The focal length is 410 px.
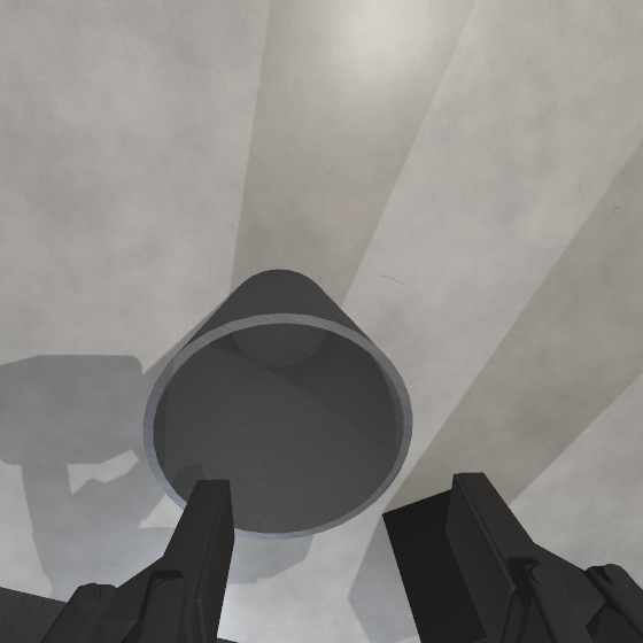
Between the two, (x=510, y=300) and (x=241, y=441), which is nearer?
(x=241, y=441)

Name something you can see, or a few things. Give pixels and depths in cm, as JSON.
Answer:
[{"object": "box", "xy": [433, 573], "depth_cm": 24.3}, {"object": "cup", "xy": [280, 411], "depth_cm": 20.4}]

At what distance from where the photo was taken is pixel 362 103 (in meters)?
0.199

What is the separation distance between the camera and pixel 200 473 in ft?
0.493

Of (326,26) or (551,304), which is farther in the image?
(551,304)

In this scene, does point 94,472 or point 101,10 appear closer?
point 101,10

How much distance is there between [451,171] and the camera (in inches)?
8.46

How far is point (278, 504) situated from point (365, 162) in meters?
0.165

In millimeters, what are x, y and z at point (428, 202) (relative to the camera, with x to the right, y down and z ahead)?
(57, -64, 219)

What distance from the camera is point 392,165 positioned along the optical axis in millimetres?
211

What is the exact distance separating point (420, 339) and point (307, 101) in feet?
0.471

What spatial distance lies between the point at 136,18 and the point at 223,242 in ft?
0.335

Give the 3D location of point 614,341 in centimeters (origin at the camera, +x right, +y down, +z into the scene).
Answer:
(18.8, 1.3, 26.2)

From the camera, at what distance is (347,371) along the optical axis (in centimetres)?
19.5

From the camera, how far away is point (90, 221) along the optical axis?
0.205m

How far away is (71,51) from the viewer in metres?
0.180

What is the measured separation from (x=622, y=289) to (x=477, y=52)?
0.538ft

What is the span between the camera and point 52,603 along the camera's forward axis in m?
1.204
